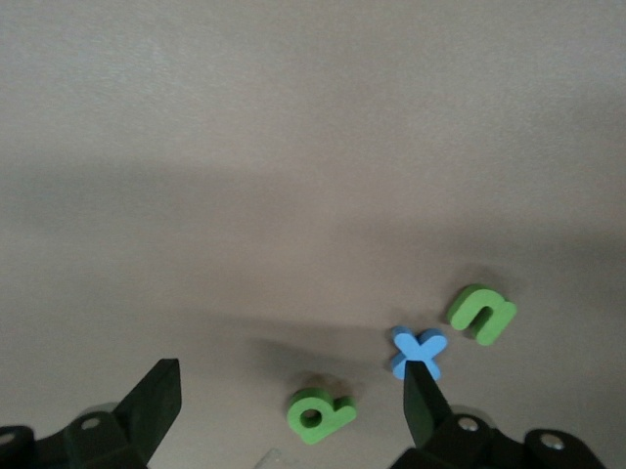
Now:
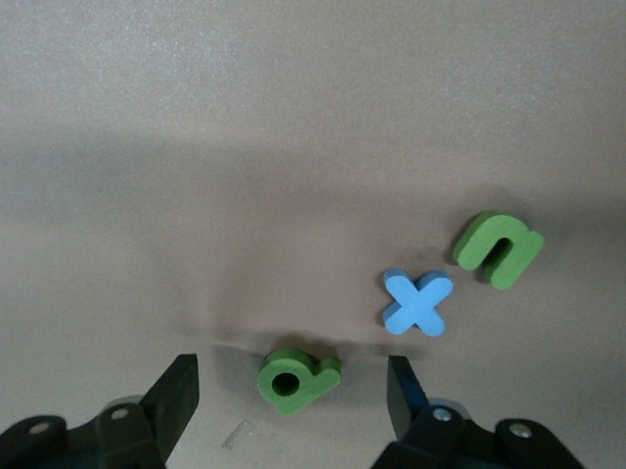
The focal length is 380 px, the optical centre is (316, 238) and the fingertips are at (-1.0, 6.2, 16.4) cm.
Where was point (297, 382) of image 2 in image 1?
[320, 417]
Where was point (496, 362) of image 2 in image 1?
[481, 402]
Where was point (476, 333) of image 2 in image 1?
[465, 379]
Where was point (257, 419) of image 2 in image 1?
[284, 447]
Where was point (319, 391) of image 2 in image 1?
[338, 424]
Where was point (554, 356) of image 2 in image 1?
[526, 398]
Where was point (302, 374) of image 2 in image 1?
[325, 410]
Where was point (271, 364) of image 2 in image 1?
[299, 402]
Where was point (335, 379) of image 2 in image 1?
[351, 415]
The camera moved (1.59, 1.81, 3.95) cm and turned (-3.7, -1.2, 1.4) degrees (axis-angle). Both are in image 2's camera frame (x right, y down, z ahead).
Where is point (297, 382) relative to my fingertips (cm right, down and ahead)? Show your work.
In image 1: (320, 417)
Lens distortion: small
Corrected for the turn = (320, 417) rotated by (3.7, 1.2, -1.4) degrees = (332, 388)
Parallax in x = 332 - 297 = 35 px
Pixels from centre = 332 - 316 = 16 px
Depth = (focal length * move right - pixels from centre * move ahead) / parallax = (380 * 1.59 - 16 * 3.95) / 35 = (604.2 - 63.2) / 35 = 541 / 35 = 15.5 cm
Right of the camera = (x - centre x) * depth / focal length = (297 - 316) * 15.5 / 380 = -0.8 cm
Down from the camera = (y - centre y) * depth / focal length = (382 - 238) * 15.5 / 380 = 5.9 cm
Offset = (right, down, depth) - fingertips = (-0.8, 5.9, 15.5) - (-1.0, 6.2, 16.4) = (0.2, -0.3, -0.9) cm
Between the fingers? yes
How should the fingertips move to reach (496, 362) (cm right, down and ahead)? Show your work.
In image 1: (481, 402)
Lens distortion: small
Corrected for the turn = (481, 402) rotated by (3.7, 1.2, -1.4) degrees = (490, 371)
Parallax in y = 371 - 362 = 9 px, too small to triangulate
Depth by eye: about 15.3 cm
Right of the camera = (x - centre x) * depth / focal length = (496 - 316) * 15.3 / 380 = 7.2 cm
Down from the camera = (y - centre y) * depth / focal length = (362 - 238) * 15.3 / 380 = 5.0 cm
Offset = (right, down, depth) - fingertips = (7.2, 5.0, 15.3) - (-1.0, 6.2, 16.4) = (8.2, -1.2, -1.1) cm
Between the fingers? no
